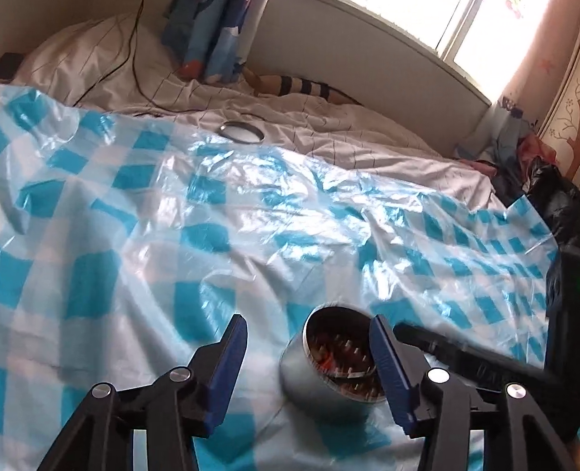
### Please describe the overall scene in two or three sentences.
A round silver container with reddish contents stands on a crinkled, shiny blue-and-white checked sheet, near the black jaws of a gripper. Behind the sheet lies rumpled, pale patterned fabric with a flat round object resting near its edge. Further cloth and dark items are visible in the background, beside a bright area at the upper right.

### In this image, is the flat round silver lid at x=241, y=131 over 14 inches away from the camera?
Yes.

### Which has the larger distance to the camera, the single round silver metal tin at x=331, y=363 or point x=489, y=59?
Point x=489, y=59, by depth.

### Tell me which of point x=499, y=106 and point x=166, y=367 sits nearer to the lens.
Point x=166, y=367.

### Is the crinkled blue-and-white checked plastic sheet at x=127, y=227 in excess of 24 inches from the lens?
No.

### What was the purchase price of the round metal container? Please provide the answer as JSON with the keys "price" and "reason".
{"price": null, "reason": "The purchase price cannot be determined from the photo."}

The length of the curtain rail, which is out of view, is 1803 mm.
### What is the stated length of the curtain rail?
1803 mm

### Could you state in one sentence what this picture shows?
The picture shows a black gripper near an open round metal container on a shiny checked sheet, with rumpled fabric behind it.

